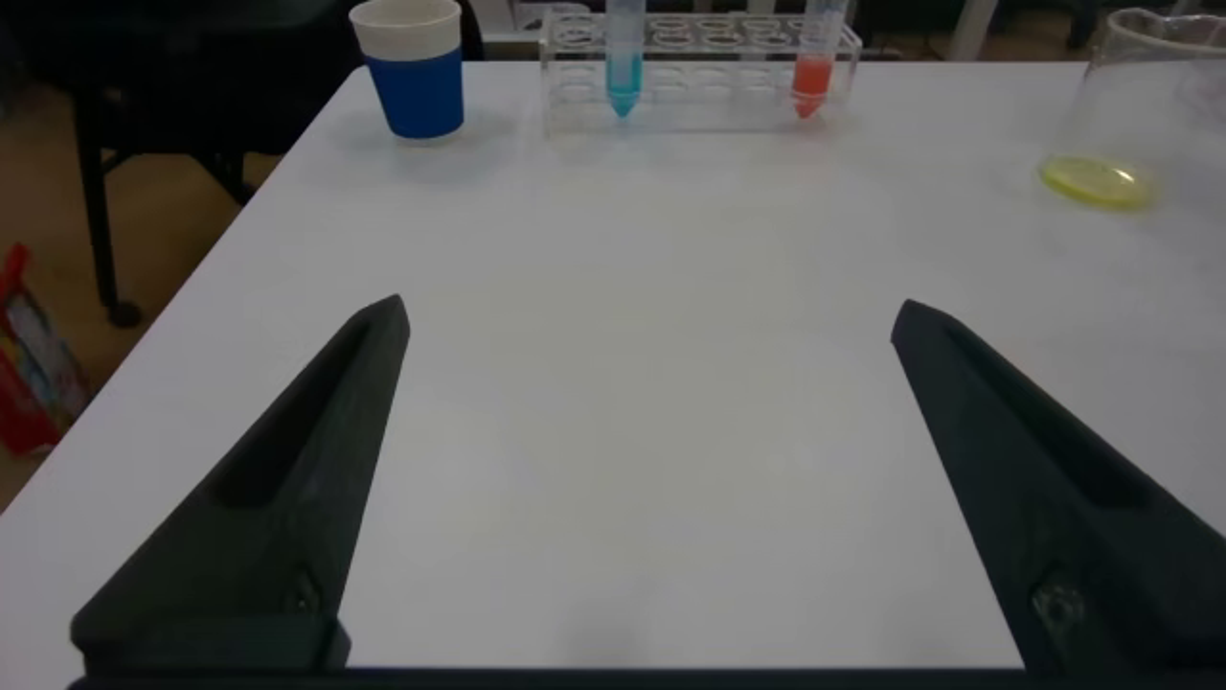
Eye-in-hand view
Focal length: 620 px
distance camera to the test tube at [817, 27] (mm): 448
